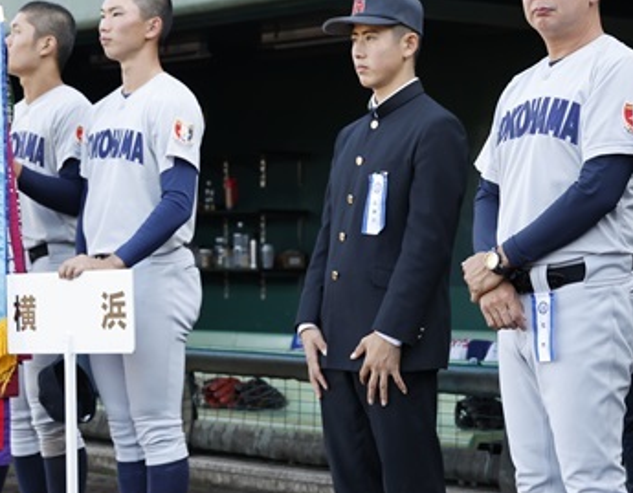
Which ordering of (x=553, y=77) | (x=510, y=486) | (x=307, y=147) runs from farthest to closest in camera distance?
(x=307, y=147)
(x=510, y=486)
(x=553, y=77)

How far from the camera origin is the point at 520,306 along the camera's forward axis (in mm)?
4384

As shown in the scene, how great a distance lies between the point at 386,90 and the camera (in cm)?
508

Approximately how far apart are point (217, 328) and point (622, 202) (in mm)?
9991

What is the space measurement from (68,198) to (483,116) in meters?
6.66

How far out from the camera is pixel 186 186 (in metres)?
5.72

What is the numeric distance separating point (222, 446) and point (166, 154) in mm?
3850

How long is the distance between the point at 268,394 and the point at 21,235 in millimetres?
3199

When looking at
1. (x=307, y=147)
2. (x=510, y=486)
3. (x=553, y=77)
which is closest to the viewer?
(x=553, y=77)

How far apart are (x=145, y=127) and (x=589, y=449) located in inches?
87.9

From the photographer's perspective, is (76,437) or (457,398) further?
(457,398)

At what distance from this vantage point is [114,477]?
30.4 ft

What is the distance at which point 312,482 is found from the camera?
8.45 m

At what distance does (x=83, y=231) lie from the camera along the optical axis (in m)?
5.94

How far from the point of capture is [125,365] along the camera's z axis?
580 cm

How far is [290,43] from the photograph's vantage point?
1310 centimetres

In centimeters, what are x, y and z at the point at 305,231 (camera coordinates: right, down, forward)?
(-9, -12, 1359)

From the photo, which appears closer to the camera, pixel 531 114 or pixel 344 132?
pixel 531 114

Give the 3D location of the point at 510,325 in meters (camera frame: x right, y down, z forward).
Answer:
(0.52, 0.21, 4.40)

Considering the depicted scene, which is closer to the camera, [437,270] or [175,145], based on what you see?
[437,270]

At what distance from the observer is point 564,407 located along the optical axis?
4276mm

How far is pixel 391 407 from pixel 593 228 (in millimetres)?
905

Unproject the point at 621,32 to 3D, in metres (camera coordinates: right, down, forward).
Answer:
(2.03, -1.43, 10.98)
